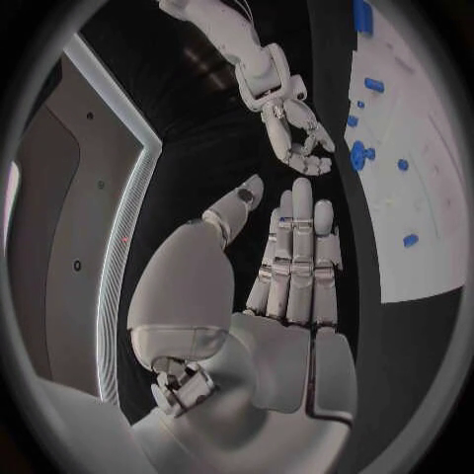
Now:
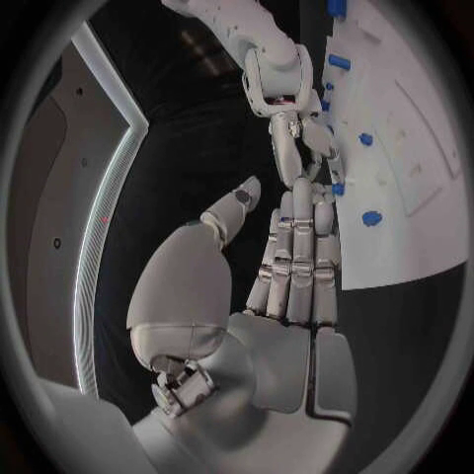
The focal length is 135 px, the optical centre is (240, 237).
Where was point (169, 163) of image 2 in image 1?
[187, 181]
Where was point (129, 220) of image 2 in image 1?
[150, 240]
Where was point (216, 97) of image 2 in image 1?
[228, 110]
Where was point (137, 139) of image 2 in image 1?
[152, 159]
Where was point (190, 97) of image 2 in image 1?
[201, 112]
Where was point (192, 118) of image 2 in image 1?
[205, 134]
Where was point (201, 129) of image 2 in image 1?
[217, 144]
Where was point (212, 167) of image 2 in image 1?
[232, 182]
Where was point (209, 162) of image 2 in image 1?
[229, 177]
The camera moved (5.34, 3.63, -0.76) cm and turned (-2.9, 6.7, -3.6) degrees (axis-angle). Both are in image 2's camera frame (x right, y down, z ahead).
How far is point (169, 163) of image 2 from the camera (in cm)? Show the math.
In image 1: (187, 181)
Lens distortion: too large to triangulate
Estimated depth ≈ 96.6 cm
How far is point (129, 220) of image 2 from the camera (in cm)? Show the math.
In image 1: (150, 240)
Lens distortion: too large to triangulate
Estimated depth ≈ 88.9 cm
